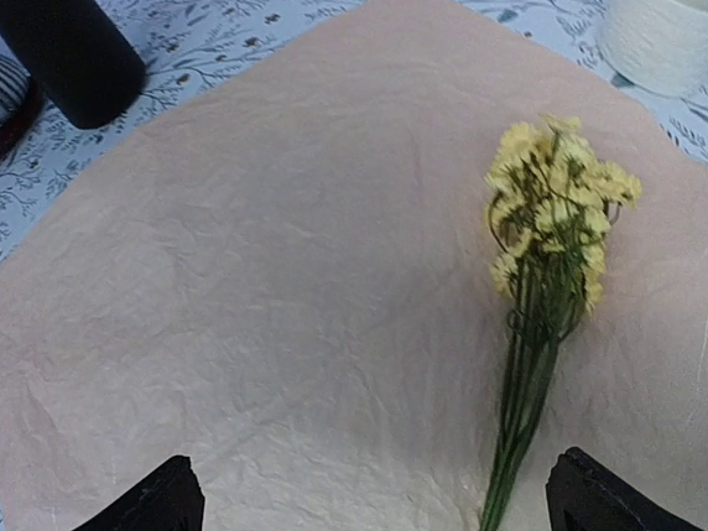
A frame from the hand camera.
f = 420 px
Input: which one closer to camera, the surface at (464,490) or the surface at (327,341)?
Output: the surface at (464,490)
Input: Please tell me the depth of the surface at (448,46) as seen from the camera. Report lengths in m. A rough figure will do.
Output: ~0.31 m
Input: Of the surface at (633,233) and the surface at (551,253), which is a longer way from the camera?
Output: the surface at (633,233)
Input: Estimate the distance that separates the surface at (461,405) and the surface at (633,233). Report lengths in m. A rough figure will do.
Output: ~0.15 m
Input: Straight-line distance, the surface at (327,341) to the surface at (464,490)? Report lengths in m. A rough figure will do.
Output: ~0.11 m
